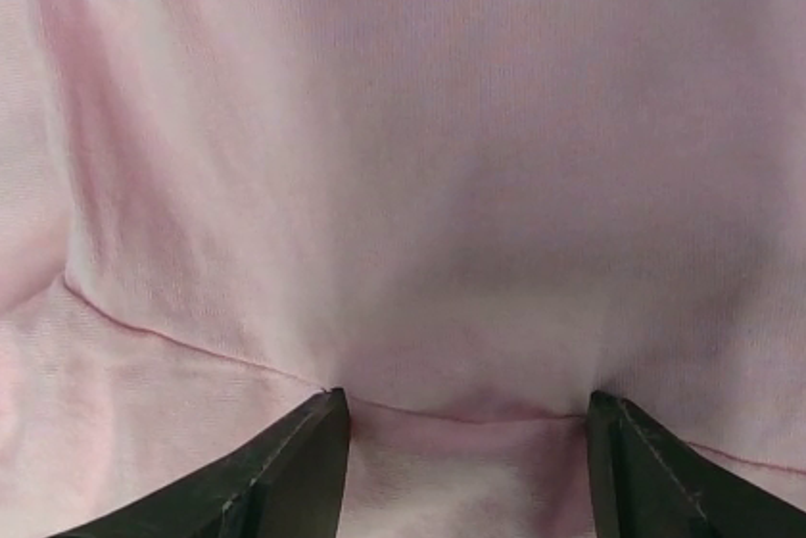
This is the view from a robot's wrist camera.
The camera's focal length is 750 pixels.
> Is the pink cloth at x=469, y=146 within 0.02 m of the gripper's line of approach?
No
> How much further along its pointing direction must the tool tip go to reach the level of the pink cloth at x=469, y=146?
2.8 cm
